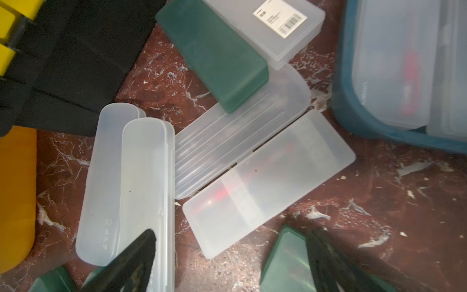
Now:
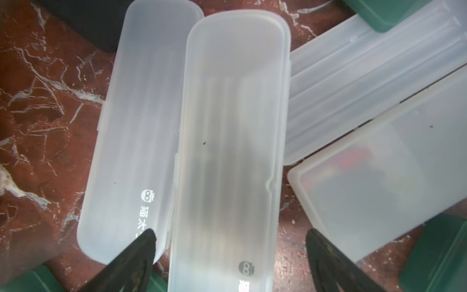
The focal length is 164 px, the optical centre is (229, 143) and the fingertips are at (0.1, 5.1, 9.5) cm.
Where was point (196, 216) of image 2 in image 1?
[128, 233]
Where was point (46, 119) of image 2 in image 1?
[63, 178]
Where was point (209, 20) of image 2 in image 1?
[130, 124]
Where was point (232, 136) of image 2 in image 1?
[142, 187]
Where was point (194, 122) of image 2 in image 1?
[126, 179]
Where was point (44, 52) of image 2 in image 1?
[62, 138]
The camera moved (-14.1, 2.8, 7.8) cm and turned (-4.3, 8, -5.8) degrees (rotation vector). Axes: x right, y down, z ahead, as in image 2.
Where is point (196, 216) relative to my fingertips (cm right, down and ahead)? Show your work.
Same point in image 1: (128, 233)
Lens distortion: small
Corrected for the turn = (128, 233) rotated by (4.3, -8, 5.8) degrees = (89, 214)
Disparity in x = 89 - 196 = -107 px
Pixels from centre = 89 - 229 = -140 px
Depth = (focal length * move right - pixels from centre * move ahead) / disparity = (164 * (-14.1) - (-140) * 7.8) / (-107) = (-2312.4 - (-1092)) / (-107) = -1220.4 / (-107) = 11.4 cm
Right of the camera ≈ -2.2 cm
Down from the camera ≈ 4.7 cm
From the fingertips = (right, down, depth) - fingertips = (-2.2, 4.7, 11.4) - (0.1, 5.1, 9.5) = (-2.3, -0.4, 1.9) cm
Between the fingers? no
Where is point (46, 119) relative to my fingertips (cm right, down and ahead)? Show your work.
Same point in image 1: (63, 178)
Lens distortion: small
Corrected for the turn = (63, 178) rotated by (4.3, -8, 5.8) degrees = (8, 149)
Disparity in x = 8 - 46 = -38 px
Pixels from centre = 8 - 229 = -221 px
Depth = (focal length * move right - pixels from centre * move ahead) / disparity = (164 * (-14.1) - (-221) * 7.8) / (-38) = (-2312.4 - (-1723.8)) / (-38) = -588.6 / (-38) = 15.5 cm
Right of the camera ≈ -17.3 cm
Down from the camera ≈ -2.1 cm
From the fingertips = (right, down, depth) - fingertips = (-17.3, -2.1, 15.5) - (0.1, 5.1, 9.5) = (-17.4, -7.2, 6.0) cm
Between the fingers? no
